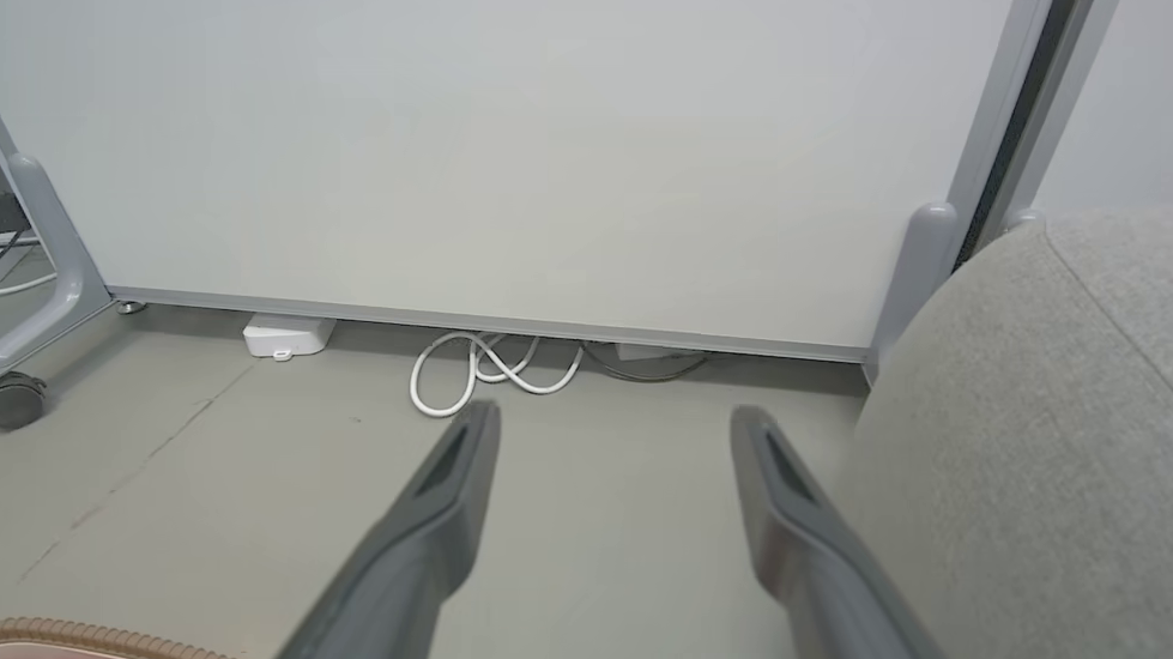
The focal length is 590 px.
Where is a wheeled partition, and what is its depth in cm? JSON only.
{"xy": [457, 143], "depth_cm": 54.5}
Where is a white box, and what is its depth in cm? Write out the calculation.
Location: (286, 337)
Opposite edges: (242, 335), (327, 342)
Size in pixels = sqrt((327 - 242)**2 + (342 - 335)**2) = 85 px
Actual size ~ 9.9 cm
Depth = focal length * actual size / size in pixels = 590 * 9.9 / 85 = 68.7 cm
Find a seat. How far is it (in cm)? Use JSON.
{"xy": [1117, 502], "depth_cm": 15.6}
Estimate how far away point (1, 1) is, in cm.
51.4
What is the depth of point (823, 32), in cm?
45.1
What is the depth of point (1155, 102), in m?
0.44
